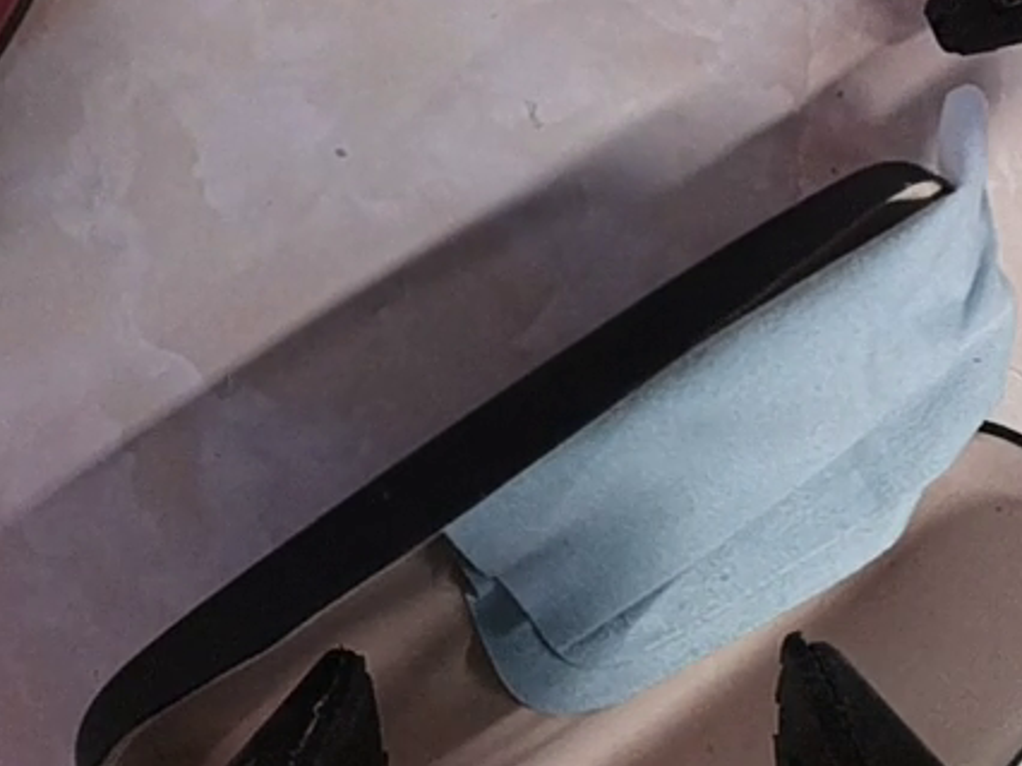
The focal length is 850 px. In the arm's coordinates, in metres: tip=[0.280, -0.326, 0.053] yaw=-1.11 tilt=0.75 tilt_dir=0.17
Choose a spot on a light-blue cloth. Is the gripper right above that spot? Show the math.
Light-blue cloth: pixel (776, 457)
Spot straight below the gripper: (528, 646)
Error right in the picture ≈ 0.035 m
Error up in the picture ≈ 0.028 m
Picture right, in the arm's axes = (cos(yaw), sin(yaw)) = (cos(-1.11), sin(-1.11)) = (0.445, -0.896)
Picture up, in the arm's axes = (-sin(yaw), cos(yaw)) = (0.896, 0.445)
Move = error right × picture right + error up × picture up = 0.035 × (0.445, -0.896) + 0.028 × (0.896, 0.445) = (0.041, -0.019) m
Goal = tip + move = (0.280, -0.326) + (0.041, -0.019) = (0.321, -0.345) m
Distance to move = √(0.041² + (-0.019)²) = 0.045 m
Lined up (within 0.02 m)? 0.045 ≥ 0.02, so no
